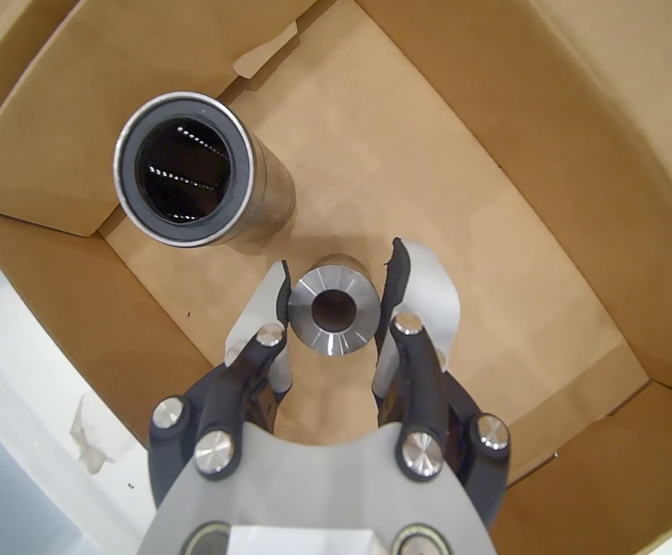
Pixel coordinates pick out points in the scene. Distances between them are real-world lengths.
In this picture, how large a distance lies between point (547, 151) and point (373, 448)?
11.7 cm

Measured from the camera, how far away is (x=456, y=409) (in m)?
0.076

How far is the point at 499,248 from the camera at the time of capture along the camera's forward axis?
0.142 meters

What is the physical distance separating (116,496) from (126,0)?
12.08 inches

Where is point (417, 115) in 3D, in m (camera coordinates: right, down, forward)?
(0.041, -0.081, 0.133)

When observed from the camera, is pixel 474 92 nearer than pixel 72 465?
Yes

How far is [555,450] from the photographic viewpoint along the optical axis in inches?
6.37

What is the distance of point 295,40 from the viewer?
133 mm

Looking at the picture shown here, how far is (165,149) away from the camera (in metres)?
0.094

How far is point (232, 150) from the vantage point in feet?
0.280

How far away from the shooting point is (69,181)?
127 millimetres

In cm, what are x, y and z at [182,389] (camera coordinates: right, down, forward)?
(-8.2, 5.9, 14.5)

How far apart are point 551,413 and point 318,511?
170mm

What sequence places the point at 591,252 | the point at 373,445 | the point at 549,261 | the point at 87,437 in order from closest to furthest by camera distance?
the point at 373,445 < the point at 591,252 < the point at 549,261 < the point at 87,437

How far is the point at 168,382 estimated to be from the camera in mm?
141

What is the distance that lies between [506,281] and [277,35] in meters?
0.173

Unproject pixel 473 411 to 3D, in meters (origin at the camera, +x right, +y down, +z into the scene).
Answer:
(0.037, 0.037, 0.076)

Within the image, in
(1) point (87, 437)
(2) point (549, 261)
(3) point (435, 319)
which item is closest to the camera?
(3) point (435, 319)

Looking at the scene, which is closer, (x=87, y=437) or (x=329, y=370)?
(x=329, y=370)

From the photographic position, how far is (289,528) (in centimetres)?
4.8

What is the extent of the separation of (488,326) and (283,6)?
19.3 cm

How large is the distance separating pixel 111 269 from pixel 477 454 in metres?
0.197

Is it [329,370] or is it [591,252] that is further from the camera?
[329,370]
